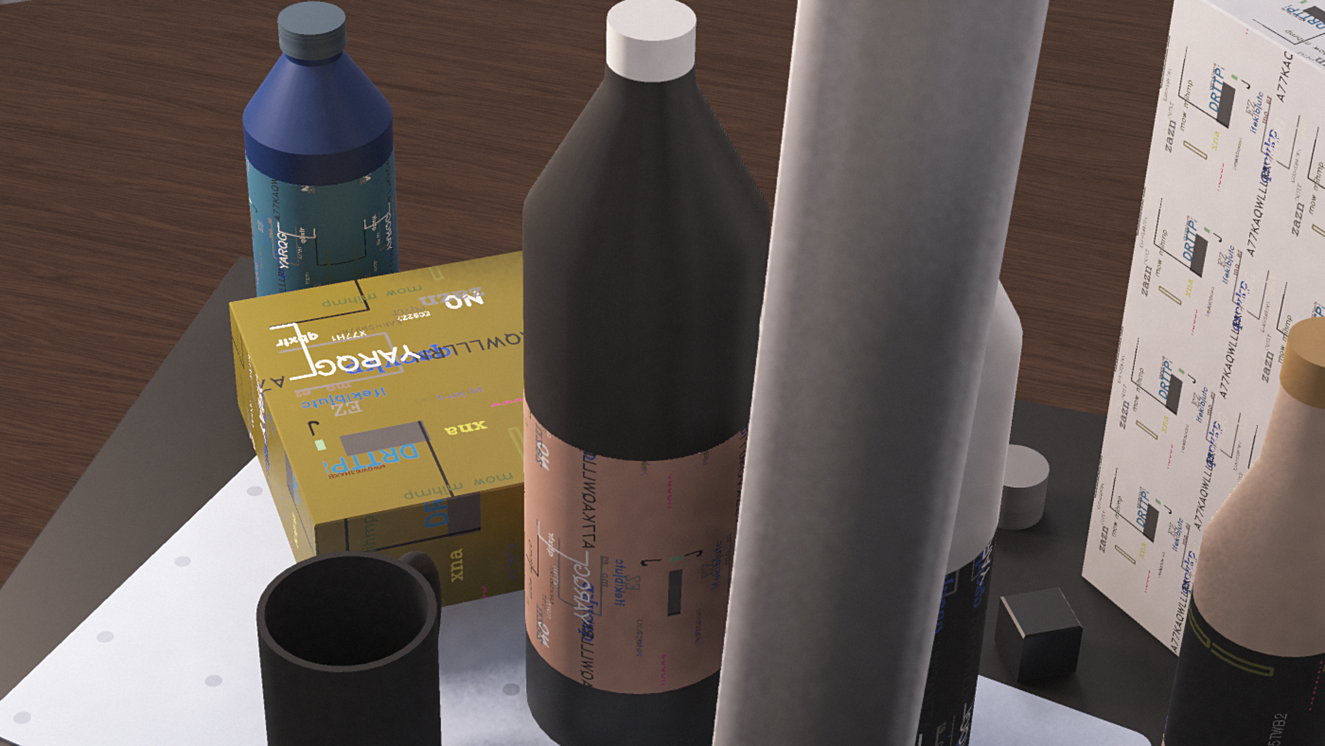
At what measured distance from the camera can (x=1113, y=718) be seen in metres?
1.07

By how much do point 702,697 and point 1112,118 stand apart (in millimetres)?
2301

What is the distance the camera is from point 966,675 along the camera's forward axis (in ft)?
3.10

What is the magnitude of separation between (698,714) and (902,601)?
46.3 cm

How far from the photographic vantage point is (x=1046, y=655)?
1.08 meters

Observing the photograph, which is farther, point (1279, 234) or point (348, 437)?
point (348, 437)

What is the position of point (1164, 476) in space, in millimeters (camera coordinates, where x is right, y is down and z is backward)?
(203, 42, -1067)

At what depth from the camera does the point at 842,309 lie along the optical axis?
0.53m

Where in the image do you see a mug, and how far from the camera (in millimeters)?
(346,630), 1003 millimeters

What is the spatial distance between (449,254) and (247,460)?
1.78 metres

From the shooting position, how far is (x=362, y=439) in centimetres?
110.5

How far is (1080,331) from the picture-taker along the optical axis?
2866mm

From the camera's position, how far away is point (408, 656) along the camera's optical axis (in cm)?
94.1

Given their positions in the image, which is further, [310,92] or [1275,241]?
[310,92]

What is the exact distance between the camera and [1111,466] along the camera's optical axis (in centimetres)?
109.4

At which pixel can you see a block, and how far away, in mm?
(1038, 634), 1071 mm

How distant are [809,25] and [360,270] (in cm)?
73.7

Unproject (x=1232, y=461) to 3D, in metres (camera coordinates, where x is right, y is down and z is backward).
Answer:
(0.222, 0.035, -1.028)

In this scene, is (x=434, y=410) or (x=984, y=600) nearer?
(x=984, y=600)
